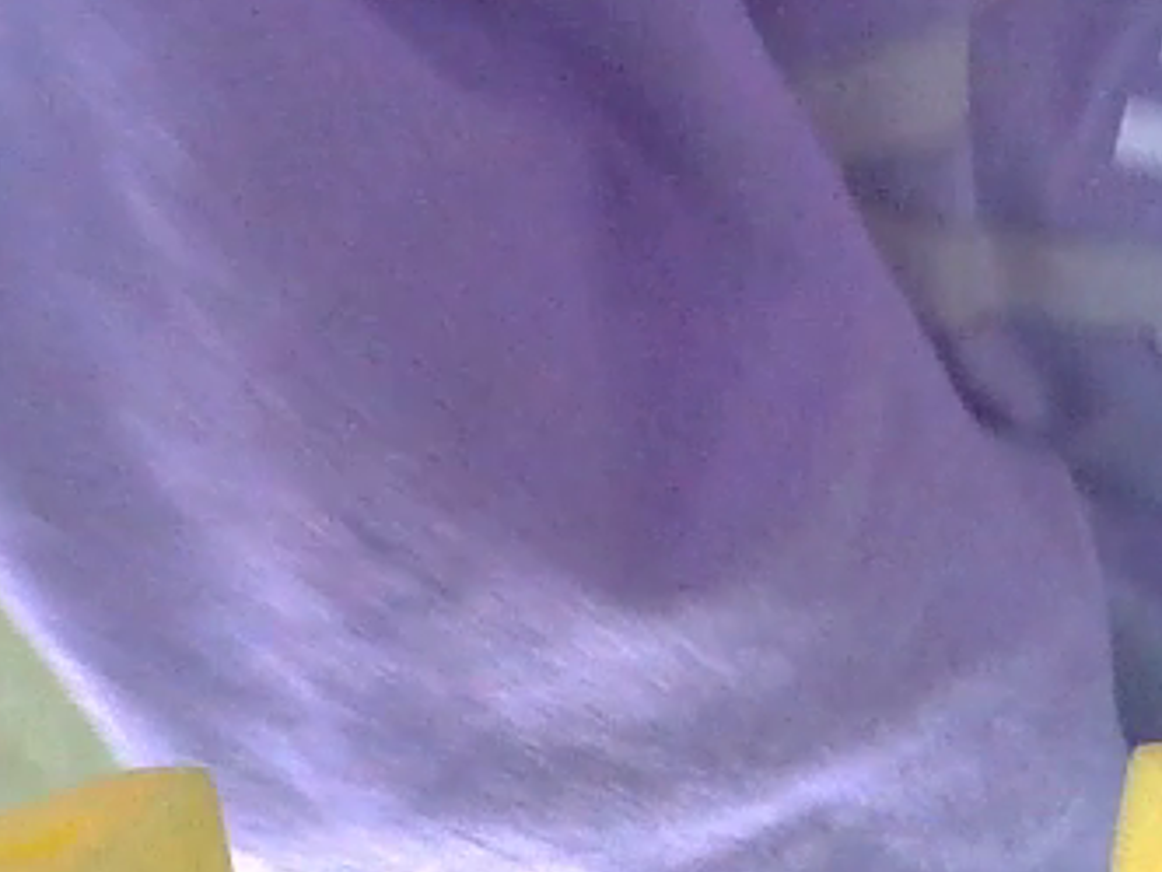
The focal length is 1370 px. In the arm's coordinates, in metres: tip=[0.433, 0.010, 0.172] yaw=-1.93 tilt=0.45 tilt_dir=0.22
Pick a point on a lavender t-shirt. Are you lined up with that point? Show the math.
Lavender t-shirt: pixel (572, 355)
Spot straight below the gripper: (737, 703)
Gap right in the image ≈ -0.013 m
Gap up in the image ≈ 0.029 m
Image right, in the arm's axes = (cos(yaw), sin(yaw)) = (cos(-1.93), sin(-1.93)) = (-0.352, -0.936)
Image up, in the arm's axes = (-sin(yaw), cos(yaw)) = (0.936, -0.352)
Move = gap right · image right + gap up · image up = -0.013 · (-0.352, -0.936) + 0.029 · (0.936, -0.352) = (0.032, 0.002) m
Target = tip + move = (0.433, 0.010) + (0.032, 0.002) = (0.465, 0.012) m
Distance to move = √(0.032² + 0.002²) = 0.032 m
Lined up (within 0.02 m)? 0.032 ≥ 0.02, so no
